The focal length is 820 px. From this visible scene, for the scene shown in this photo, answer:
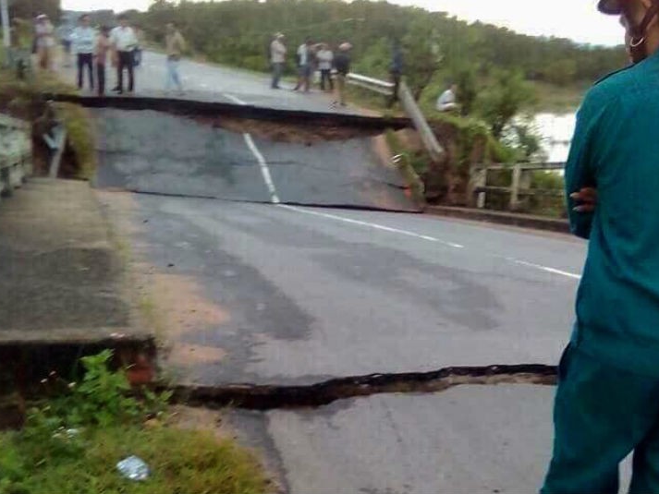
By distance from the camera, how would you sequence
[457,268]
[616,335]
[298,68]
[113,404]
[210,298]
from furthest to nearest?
[298,68], [457,268], [210,298], [113,404], [616,335]

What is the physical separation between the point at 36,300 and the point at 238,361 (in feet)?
3.69

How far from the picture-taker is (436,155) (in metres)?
19.6

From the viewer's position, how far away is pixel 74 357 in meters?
3.63

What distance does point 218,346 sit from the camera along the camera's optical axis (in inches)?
184

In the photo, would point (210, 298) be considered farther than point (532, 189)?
No

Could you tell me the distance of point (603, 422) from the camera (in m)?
1.90

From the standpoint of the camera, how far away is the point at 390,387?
433cm

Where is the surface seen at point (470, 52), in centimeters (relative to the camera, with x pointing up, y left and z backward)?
(795, -577, -3348)

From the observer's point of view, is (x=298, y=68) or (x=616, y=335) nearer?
(x=616, y=335)

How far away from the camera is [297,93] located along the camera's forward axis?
87.2 feet

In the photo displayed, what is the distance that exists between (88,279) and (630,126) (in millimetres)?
3816

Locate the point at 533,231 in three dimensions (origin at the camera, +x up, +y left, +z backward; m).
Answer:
(0.30, -3.87, -15.58)

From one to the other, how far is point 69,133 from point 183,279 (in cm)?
1175

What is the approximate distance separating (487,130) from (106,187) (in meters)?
9.75

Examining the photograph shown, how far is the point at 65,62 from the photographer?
2683cm

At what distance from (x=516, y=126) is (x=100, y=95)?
541 inches

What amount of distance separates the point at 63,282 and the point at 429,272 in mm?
3917

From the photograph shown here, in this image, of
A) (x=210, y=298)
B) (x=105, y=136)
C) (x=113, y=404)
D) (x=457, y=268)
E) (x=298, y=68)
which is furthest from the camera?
(x=298, y=68)

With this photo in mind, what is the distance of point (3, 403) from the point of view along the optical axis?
3.52 m

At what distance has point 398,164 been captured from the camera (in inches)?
759

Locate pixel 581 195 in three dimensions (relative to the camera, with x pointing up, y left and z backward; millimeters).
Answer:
(130, -633, -2062)

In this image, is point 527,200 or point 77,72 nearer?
point 527,200
